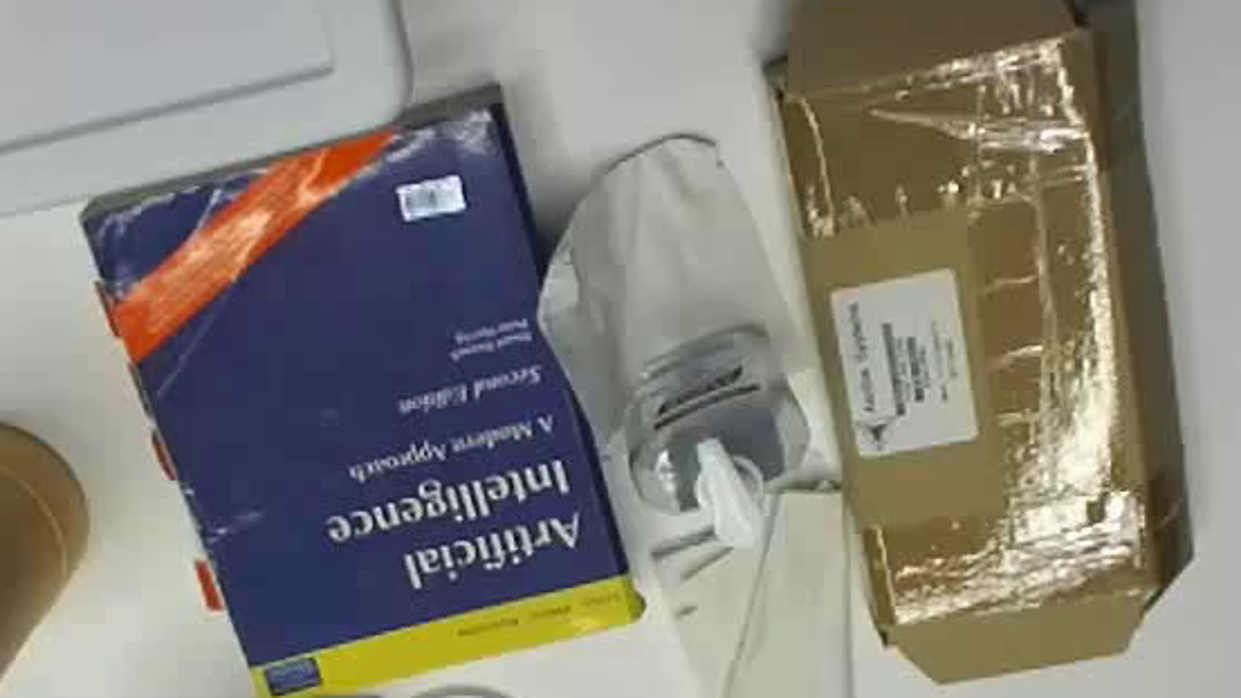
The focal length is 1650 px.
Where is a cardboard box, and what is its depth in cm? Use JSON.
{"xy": [954, 84], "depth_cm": 65.0}
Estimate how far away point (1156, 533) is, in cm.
73.3
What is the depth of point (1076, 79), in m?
0.645
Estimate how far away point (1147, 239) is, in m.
0.716
